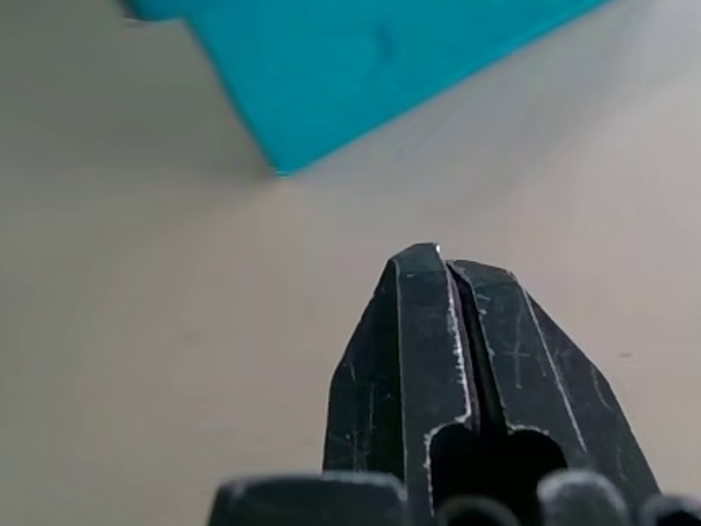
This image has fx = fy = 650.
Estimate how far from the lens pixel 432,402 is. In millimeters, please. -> Roughly 63 mm.
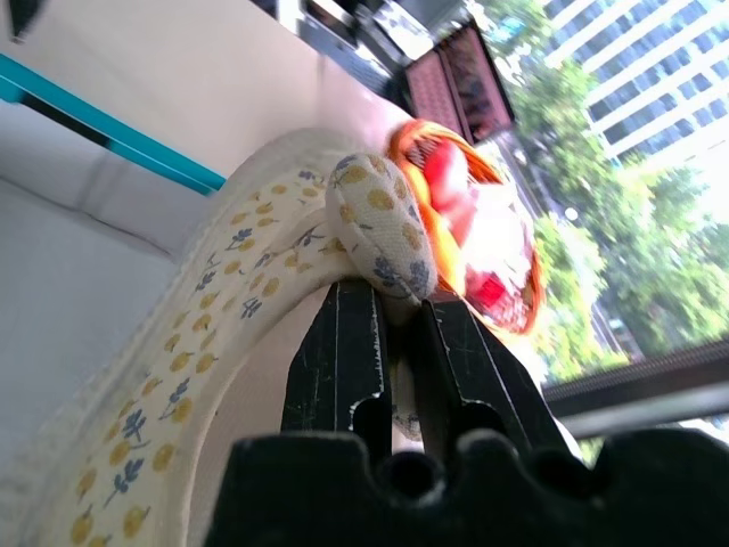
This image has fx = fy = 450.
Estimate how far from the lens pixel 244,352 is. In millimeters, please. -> Roughly 98 mm.
